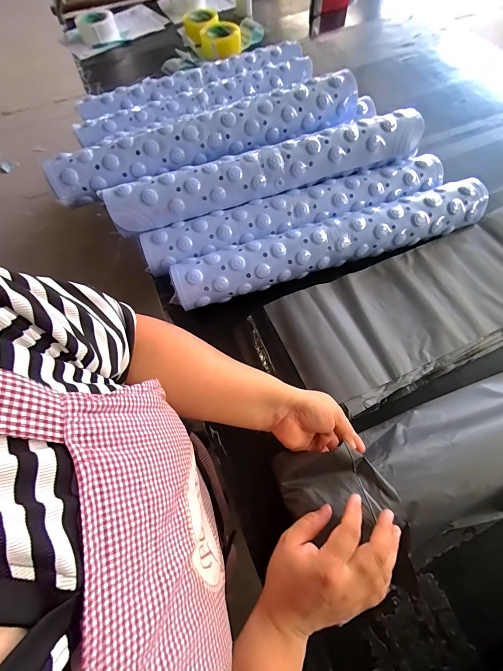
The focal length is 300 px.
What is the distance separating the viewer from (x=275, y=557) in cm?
31.5

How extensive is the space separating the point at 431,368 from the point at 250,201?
43.8cm

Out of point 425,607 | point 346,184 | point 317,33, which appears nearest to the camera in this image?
point 425,607

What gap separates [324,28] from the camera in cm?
113.1

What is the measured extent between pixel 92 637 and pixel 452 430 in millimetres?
432

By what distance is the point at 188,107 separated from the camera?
0.759 metres

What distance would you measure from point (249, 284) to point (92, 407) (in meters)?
0.374

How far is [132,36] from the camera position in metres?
1.069

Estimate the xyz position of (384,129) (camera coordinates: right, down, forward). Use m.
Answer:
(0.250, -0.386, 0.572)

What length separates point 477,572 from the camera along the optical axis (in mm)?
388

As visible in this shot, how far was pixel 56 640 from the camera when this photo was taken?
154 mm

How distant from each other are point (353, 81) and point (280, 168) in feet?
0.788

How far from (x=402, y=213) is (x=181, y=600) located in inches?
24.82

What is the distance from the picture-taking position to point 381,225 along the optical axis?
54.8cm

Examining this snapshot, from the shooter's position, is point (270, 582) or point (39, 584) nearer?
point (39, 584)

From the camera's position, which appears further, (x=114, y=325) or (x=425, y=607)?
(x=425, y=607)

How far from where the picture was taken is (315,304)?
1.730 ft

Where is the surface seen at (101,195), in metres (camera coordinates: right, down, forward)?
(-0.258, -0.241, 0.540)

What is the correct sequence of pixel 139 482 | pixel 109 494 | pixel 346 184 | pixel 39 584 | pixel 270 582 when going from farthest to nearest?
pixel 346 184 → pixel 270 582 → pixel 139 482 → pixel 109 494 → pixel 39 584

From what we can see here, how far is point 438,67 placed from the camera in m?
0.919

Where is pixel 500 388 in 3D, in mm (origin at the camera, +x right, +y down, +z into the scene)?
(374, 80, 442)

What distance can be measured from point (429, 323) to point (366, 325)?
110mm

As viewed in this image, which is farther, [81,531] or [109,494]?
[109,494]
